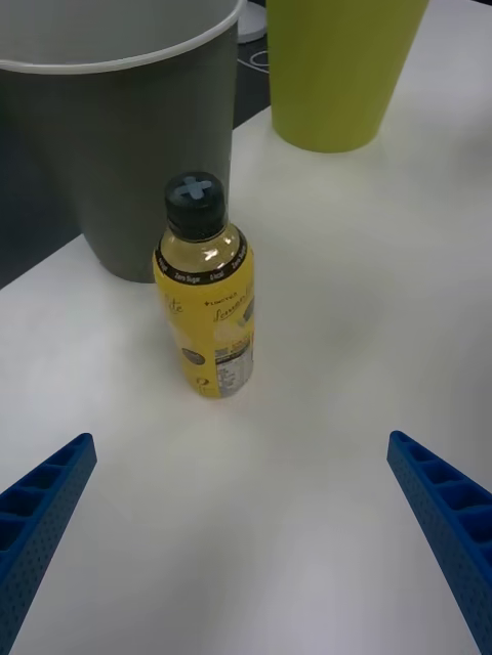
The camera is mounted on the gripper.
**Question:** If a hook dragged the gray bin at pixel (x=112, y=105) horizontally until it lined up with the picture's centre, would it move right or left?
**Answer:** right

**Question:** If this image were split down the middle into two tiles, which tile would lack the gray bin at pixel (x=112, y=105), left or right?
**Answer:** right

